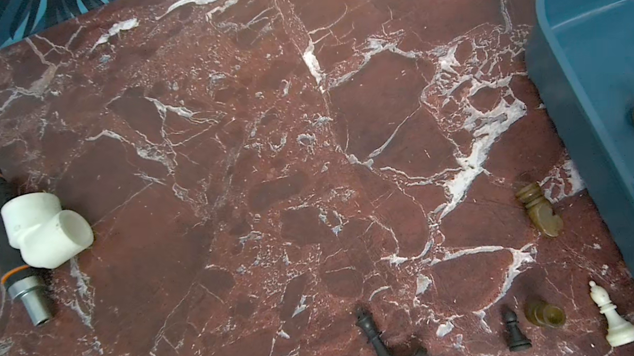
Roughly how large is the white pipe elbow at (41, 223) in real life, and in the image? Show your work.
Real span ~ 6.3 cm
Opposite edges: (23, 195), (67, 261)
Span in pixels = sqrt((67 - 23)**2 + (261 - 195)**2) = 79 px
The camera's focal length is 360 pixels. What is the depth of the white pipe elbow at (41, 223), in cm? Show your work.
Depth = focal length * real span / span in pixels = 360 * 6.3 / 79 = 28.7 cm
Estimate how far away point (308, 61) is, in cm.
33.0
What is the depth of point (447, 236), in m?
0.27
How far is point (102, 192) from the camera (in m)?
0.32
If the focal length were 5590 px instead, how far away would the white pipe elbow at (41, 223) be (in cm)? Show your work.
Depth = focal length * real span / span in pixels = 5590 * 6.3 / 79 = 445.8 cm
